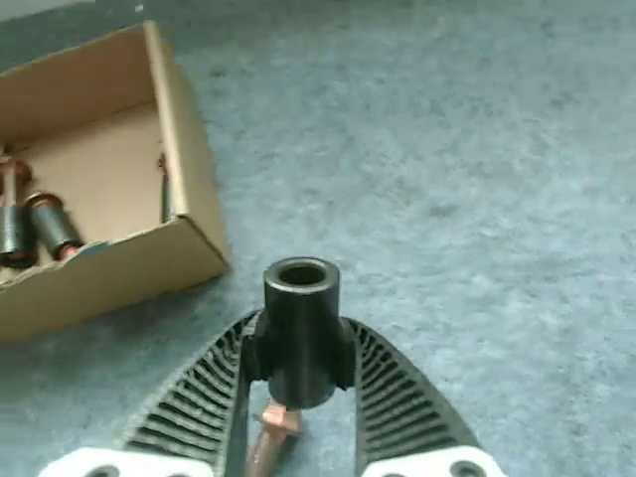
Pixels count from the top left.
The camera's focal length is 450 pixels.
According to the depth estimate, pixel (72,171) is twenty-eight centimetres from the camera.
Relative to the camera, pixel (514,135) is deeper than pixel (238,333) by twelve centimetres.
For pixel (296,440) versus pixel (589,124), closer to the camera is pixel (296,440).
